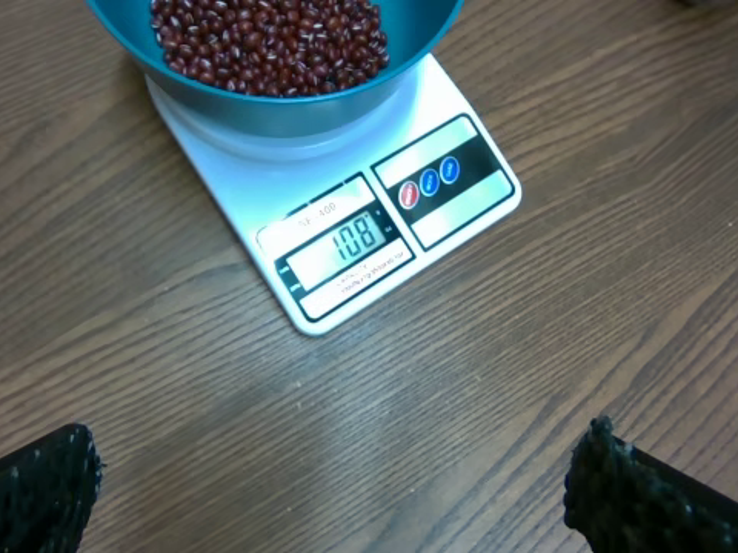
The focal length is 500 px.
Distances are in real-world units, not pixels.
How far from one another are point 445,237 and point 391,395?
0.298 ft

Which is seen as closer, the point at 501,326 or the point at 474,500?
the point at 474,500

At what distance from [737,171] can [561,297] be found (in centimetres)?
15.7

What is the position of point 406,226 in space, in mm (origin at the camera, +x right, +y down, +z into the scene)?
(20, -27, 273)

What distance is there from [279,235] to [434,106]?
0.12 metres

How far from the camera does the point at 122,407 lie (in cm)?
24.5

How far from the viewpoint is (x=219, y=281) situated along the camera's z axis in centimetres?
26.7

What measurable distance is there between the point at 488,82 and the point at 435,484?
0.24 m

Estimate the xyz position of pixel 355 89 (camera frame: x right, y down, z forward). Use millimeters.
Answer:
(-5, -71, 190)

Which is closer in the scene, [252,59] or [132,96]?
[252,59]

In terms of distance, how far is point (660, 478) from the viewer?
7.6cm

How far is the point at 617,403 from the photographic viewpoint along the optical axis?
0.943ft

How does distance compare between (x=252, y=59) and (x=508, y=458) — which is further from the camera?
(x=508, y=458)

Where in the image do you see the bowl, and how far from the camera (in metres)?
[280, 112], 0.200 metres

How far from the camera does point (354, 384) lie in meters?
0.27

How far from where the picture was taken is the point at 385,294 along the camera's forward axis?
280 mm

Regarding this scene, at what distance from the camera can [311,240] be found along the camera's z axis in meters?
0.26

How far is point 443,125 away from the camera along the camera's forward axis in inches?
11.25
